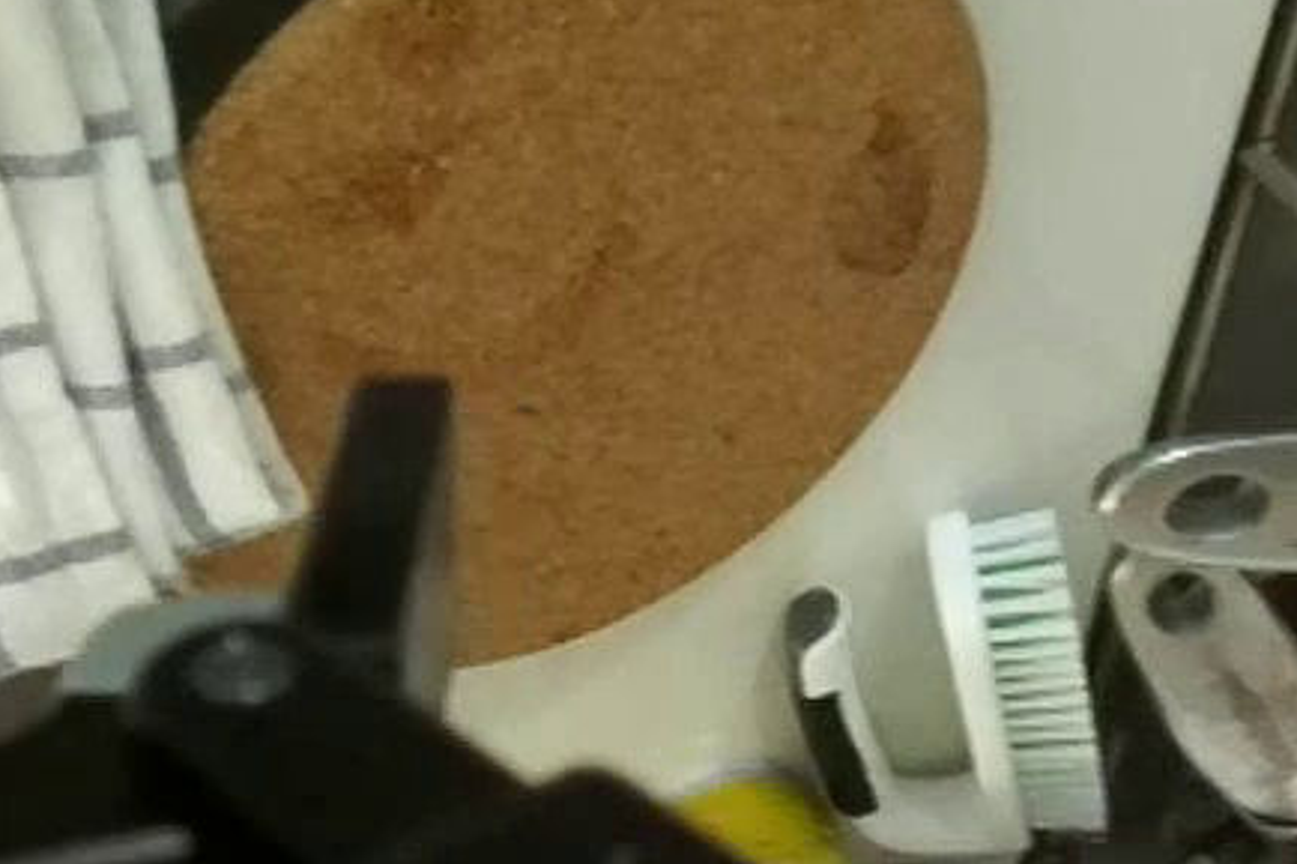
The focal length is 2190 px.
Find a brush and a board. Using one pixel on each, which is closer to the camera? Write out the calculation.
Brush: pixel (1020, 680), depth ≈ 51.0 cm
Board: pixel (617, 213), depth ≈ 36.9 cm
Compare the depths: 36.9 < 51.0
Answer: board
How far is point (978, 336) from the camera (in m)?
0.465
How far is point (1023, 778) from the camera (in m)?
0.523
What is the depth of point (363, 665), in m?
0.116
